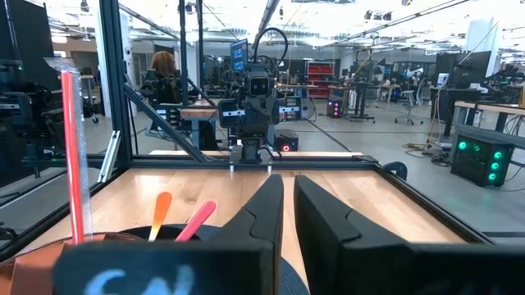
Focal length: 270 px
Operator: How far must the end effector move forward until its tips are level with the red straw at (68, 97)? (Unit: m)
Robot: About 0.055 m
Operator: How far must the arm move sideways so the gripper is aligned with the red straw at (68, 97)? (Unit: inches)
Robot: 4.8 in left
